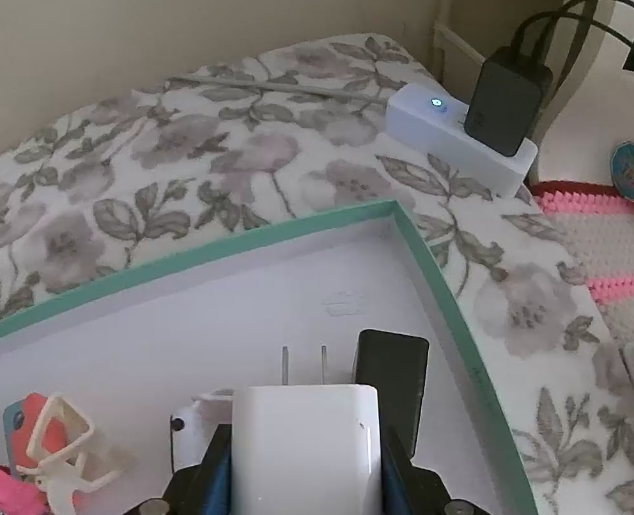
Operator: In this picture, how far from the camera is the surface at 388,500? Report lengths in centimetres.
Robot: It's about 8.5 cm away.
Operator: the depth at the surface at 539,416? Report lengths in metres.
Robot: The depth is 0.180 m.
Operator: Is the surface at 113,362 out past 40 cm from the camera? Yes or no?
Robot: no
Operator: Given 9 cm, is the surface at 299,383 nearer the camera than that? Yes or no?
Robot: no
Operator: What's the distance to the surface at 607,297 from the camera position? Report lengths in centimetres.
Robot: I'd say 23.5 cm.
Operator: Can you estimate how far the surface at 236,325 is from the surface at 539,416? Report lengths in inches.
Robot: About 7.0 in apart.
